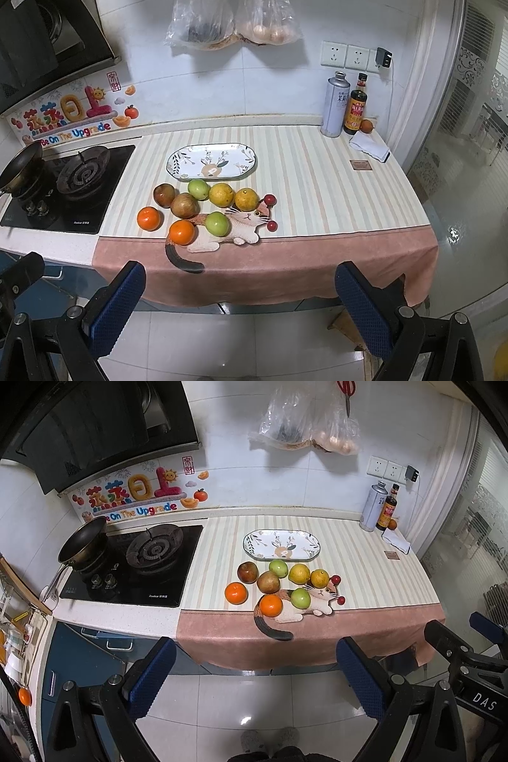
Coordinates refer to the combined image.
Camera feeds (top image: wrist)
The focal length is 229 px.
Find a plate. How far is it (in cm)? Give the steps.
Location: (177, 165)
Opposite edges: (166, 165), (257, 160)
Span in pixels = sqrt((257 - 166)^2 + (165 - 160)^2) = 91 px
True span: about 28.8 cm
Depth = focal length * true span / span in pixels = 229 * 28.8 / 91 = 72.5 cm
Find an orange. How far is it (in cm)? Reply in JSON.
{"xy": [148, 218], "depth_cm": 55.2}
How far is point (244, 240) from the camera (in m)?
0.547
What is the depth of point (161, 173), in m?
0.718
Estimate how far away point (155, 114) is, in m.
0.811
